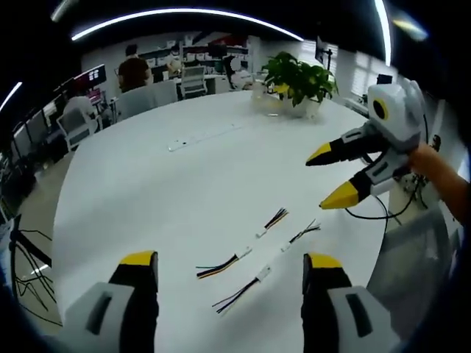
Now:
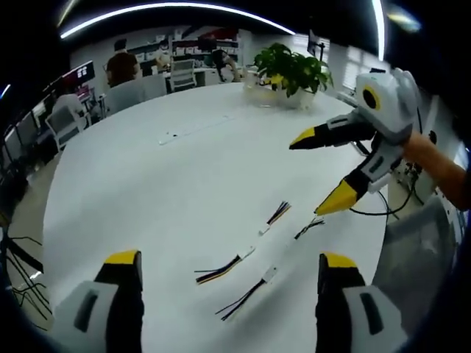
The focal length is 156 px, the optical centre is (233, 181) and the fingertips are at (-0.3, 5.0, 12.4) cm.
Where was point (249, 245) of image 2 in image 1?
[246, 246]
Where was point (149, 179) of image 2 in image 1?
[159, 183]
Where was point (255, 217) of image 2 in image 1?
[254, 220]
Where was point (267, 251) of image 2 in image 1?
[263, 253]
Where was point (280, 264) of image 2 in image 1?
[274, 265]
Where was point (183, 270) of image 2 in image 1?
[186, 264]
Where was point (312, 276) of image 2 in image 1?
[299, 276]
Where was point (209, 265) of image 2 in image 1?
[209, 262]
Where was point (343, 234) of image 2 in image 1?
[339, 239]
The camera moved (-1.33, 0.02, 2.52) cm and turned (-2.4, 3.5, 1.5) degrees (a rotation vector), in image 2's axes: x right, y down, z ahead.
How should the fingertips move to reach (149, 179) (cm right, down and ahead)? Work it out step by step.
In image 1: (159, 183)
Lens distortion: small
Corrected for the turn = (159, 183) rotated by (2.4, -3.5, -1.5) degrees = (147, 179)
Shift in x = 147 - 149 = -2 px, too small to triangulate
Depth ≈ 29.3 cm
Right of the camera ≈ -17.6 cm
Down from the camera ≈ -0.4 cm
Offset = (right, down, depth) - fingertips = (-17.6, -0.4, 29.3) - (-0.3, 5.0, 12.4) = (-17.3, -5.4, 16.9) cm
Between the fingers? no
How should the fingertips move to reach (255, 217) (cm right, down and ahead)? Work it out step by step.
In image 1: (254, 220)
Lens distortion: small
Corrected for the turn = (254, 220) rotated by (2.4, -3.5, -1.5) degrees = (245, 212)
Shift in x = 245 - 255 = -10 px
Pixels from centre = 245 - 233 = 12 px
Depth = (focal length × move right - pixels from centre × move ahead) / shift = (156 × (-1.33) - 12 × 2.52) / (-10) = (-207.48 - 30.24) / (-10) = -237.72 / (-10) = 23.8 cm
Right of the camera = (x - centre x) × depth / focal length = (255 - 233) × 23.8 / 156 = 3.4 cm
Down from the camera = (y - centre y) × depth / focal length = (217 - 181) × 23.8 / 156 = 5.5 cm
Offset = (right, down, depth) - fingertips = (3.4, 5.5, 23.8) - (-0.3, 5.0, 12.4) = (3.7, 0.5, 11.4) cm
Between the fingers? no
